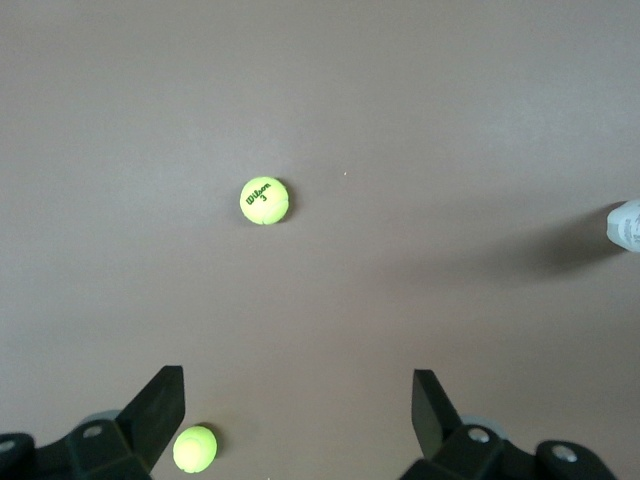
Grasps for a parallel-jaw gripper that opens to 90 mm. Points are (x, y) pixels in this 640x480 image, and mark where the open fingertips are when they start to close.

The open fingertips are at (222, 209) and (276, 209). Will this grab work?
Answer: No

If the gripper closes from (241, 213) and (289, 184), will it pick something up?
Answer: Yes

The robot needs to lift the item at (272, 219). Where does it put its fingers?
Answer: [[260, 170], [271, 230]]

